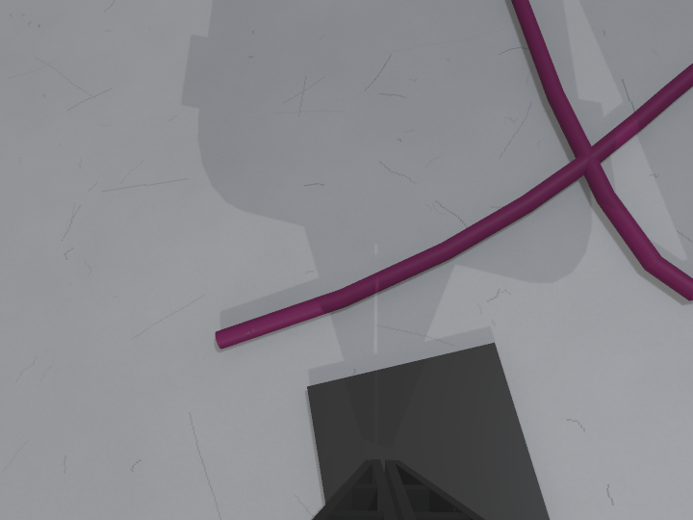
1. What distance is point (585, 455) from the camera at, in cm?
Approximately 13.7 centimeters.
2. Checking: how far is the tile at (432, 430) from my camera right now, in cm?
Approximately 14.2 centimeters.
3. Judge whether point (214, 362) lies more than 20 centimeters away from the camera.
No.
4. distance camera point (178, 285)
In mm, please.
Approximately 174 millimeters.
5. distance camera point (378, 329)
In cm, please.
Approximately 15.8 centimeters.
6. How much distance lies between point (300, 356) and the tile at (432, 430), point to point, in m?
Approximately 0.038 meters.
